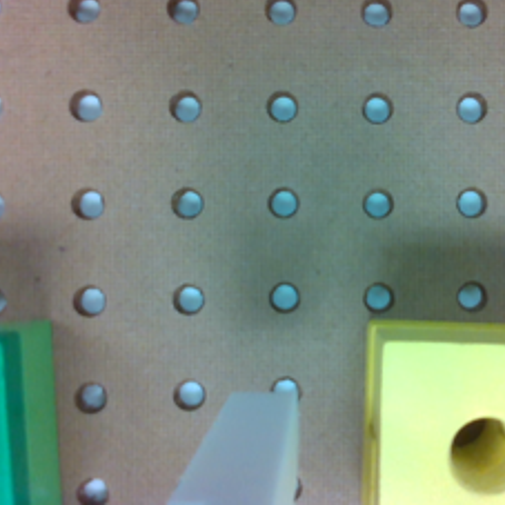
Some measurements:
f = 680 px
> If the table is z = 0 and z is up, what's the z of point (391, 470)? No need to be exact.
around 30 millimetres
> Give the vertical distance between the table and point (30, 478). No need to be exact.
around 20 millimetres
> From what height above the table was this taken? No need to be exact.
around 182 millimetres
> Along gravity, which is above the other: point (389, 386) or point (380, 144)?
point (389, 386)
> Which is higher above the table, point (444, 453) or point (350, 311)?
point (444, 453)
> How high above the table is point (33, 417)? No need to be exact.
around 16 millimetres
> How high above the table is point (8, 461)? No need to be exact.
around 29 millimetres
